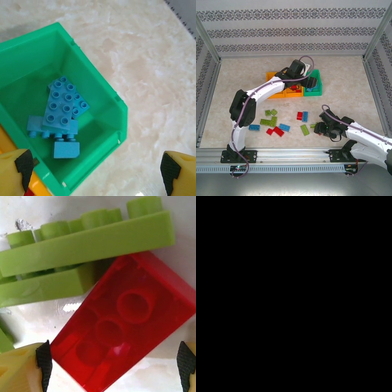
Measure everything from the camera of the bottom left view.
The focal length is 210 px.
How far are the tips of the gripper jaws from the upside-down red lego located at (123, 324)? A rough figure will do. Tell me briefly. It measures 21 millimetres.
